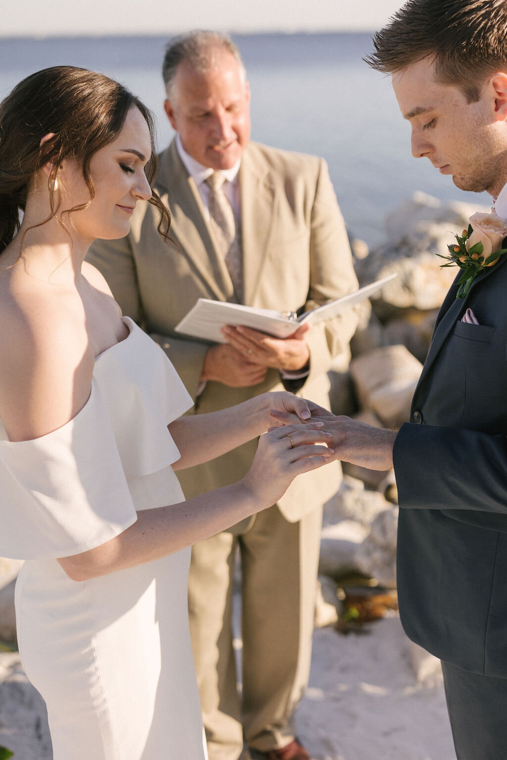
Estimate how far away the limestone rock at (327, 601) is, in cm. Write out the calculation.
Endpoints: (327, 576), (324, 627)
Real size: about 29.0 cm
Size in pixels = sqrt((327 - 324)^2 + (627 - 576)^2) = 51 px
Focal length: about 670 px
Depth = focal length * real size / size in pixels = 670 * 29.0 / 51 = 381.0 cm
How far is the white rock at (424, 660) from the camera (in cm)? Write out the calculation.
Endpoints: (409, 639), (423, 684)
Real size: about 23.5 cm
Size in pixels = sqrt((423 - 409)^2 + (684 - 639)^2) = 47 px
Depth = focal length * real size / size in pixels = 670 * 23.5 / 47 = 335.0 cm
